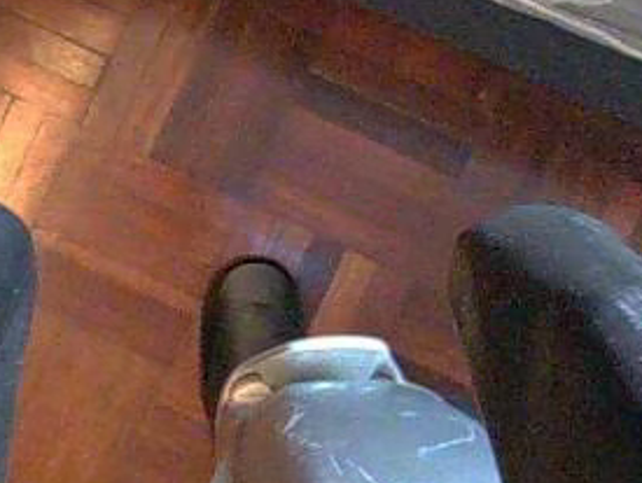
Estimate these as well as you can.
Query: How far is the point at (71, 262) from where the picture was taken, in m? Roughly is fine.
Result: 0.65 m
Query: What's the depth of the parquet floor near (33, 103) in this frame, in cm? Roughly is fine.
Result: 64 cm
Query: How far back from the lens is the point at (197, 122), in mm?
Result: 650 mm
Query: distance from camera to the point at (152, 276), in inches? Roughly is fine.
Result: 26 in
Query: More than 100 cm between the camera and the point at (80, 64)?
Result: no
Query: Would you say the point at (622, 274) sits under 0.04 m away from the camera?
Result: no
